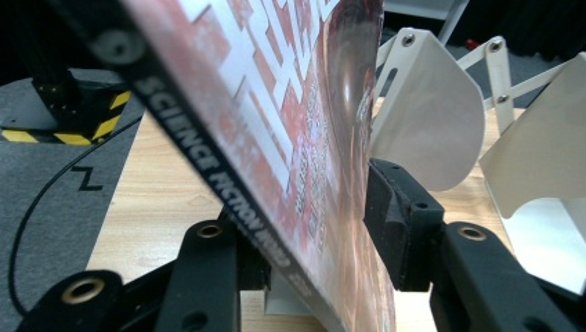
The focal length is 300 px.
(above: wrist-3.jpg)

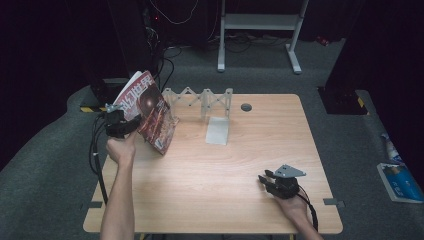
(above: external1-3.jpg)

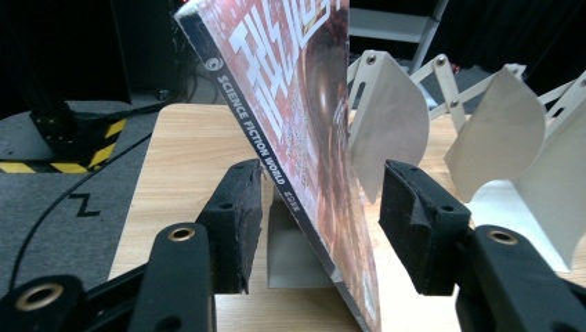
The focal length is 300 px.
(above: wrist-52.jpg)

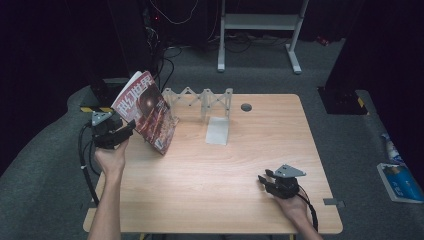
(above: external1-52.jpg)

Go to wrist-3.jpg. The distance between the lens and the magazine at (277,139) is 6.6 centimeters.
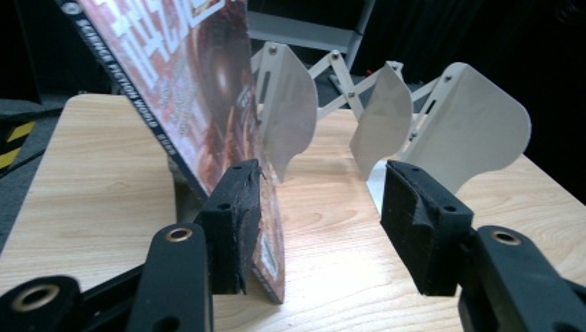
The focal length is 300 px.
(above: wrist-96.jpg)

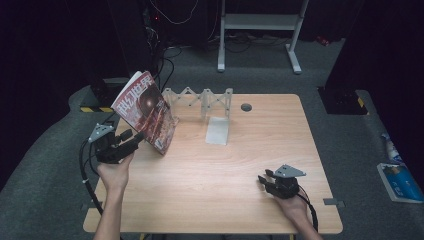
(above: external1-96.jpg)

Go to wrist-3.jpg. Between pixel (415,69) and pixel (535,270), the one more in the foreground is pixel (415,69).
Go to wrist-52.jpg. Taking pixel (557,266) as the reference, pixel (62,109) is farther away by 80.3 centimeters.
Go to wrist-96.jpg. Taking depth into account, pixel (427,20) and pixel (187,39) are 260.9 centimeters apart.
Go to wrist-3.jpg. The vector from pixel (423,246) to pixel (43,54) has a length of 129.8 centimeters.
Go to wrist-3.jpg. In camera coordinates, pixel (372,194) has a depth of 10.3 centimeters.
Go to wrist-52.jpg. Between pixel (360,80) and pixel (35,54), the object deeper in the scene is pixel (35,54).
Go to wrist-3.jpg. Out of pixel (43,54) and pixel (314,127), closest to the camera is pixel (314,127).
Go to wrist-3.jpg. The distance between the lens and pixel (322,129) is 11.0 centimeters.
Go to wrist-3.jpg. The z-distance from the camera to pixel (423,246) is 7.9 centimeters.
